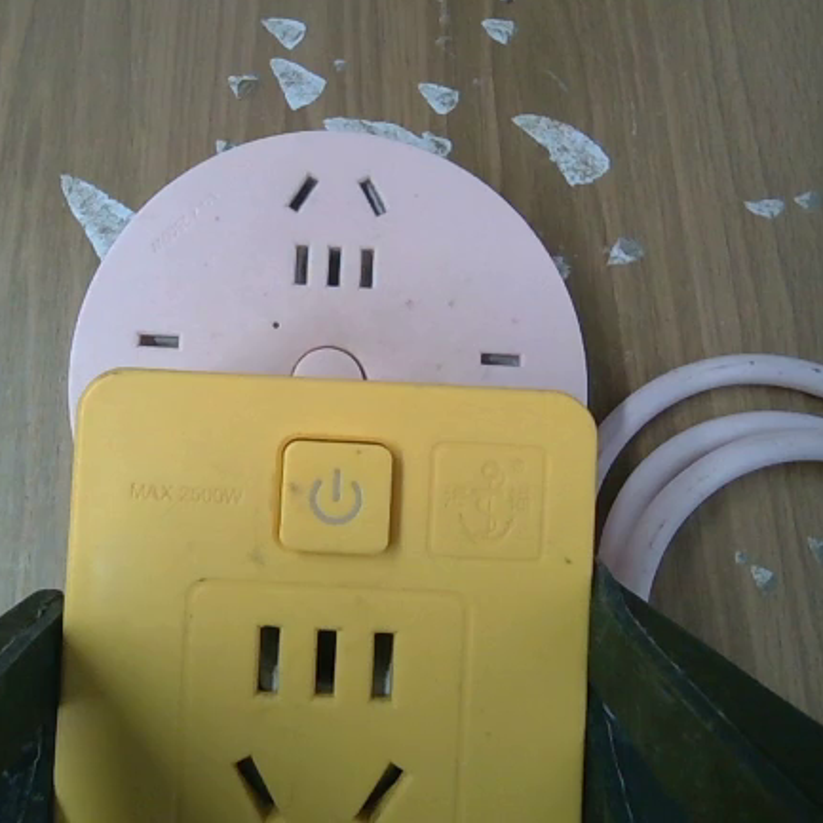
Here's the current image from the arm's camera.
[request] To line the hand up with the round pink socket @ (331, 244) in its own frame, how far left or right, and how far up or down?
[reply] You'd move 0.2cm right and 2.9cm up.
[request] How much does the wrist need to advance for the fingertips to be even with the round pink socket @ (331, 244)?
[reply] Roughly 7.3cm ahead of the tips.
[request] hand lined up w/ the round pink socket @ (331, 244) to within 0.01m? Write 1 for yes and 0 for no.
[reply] 0
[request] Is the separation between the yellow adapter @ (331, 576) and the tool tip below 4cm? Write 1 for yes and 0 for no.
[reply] 1
